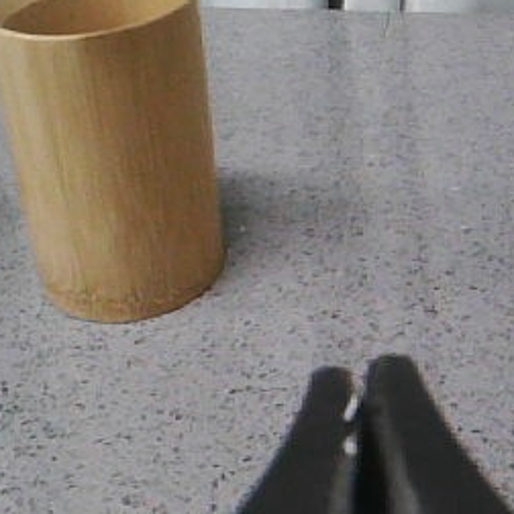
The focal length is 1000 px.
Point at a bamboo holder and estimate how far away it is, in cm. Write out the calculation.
Position in the image: (92, 43)
Edges: (13, 153), (211, 126)
Size in the image = sqrt((211 - 13)^2 + (153 - 126)^2) = 200 px
Real size ≈ 7.6 cm
Distance = focal length * real size / size in the image = 1000 * 7.6 / 200 = 38.0 cm
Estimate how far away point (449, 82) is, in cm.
60.5
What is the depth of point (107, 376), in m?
0.387
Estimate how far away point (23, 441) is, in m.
0.360
